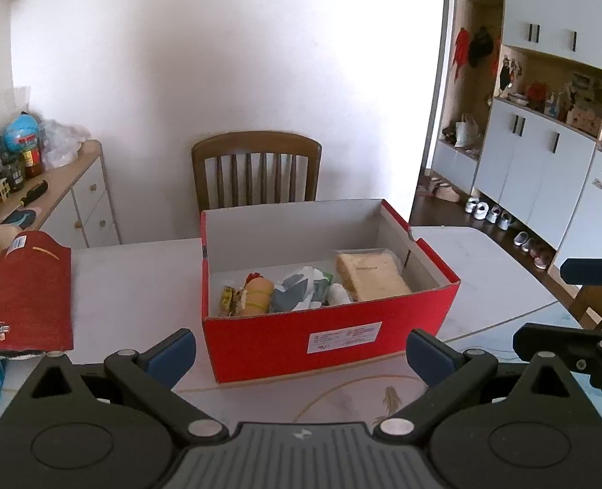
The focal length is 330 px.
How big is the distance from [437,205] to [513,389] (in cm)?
275.0

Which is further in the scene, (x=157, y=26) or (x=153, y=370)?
(x=157, y=26)

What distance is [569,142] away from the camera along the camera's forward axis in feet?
4.823

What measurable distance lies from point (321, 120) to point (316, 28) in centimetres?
34.7

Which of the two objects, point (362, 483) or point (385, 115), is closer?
point (362, 483)

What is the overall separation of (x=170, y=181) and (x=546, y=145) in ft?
7.330

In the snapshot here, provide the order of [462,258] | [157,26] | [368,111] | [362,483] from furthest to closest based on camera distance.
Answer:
1. [368,111]
2. [157,26]
3. [462,258]
4. [362,483]

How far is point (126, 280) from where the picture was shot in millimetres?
465

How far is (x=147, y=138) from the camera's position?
1.012 metres

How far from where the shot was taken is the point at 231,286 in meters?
0.470

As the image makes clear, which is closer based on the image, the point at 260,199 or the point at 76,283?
the point at 76,283

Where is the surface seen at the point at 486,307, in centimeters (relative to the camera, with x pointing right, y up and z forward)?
(29.5, -9.9, 45.5)

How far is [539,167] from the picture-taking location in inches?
69.15

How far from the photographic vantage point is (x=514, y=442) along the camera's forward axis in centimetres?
4.5

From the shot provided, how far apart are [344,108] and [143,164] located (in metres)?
0.755

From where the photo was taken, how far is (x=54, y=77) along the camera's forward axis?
2.539ft

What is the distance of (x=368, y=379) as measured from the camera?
13.77 inches

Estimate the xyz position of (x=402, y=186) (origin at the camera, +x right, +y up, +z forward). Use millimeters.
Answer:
(449, 259, 1390)

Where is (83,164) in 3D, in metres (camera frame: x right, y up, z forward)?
(-0.684, 0.256, 0.844)

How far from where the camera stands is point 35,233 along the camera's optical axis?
41.9cm

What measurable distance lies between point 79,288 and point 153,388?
0.486m

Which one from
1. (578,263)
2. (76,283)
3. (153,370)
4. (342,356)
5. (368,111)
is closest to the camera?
(153,370)

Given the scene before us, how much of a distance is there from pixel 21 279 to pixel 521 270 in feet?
2.890
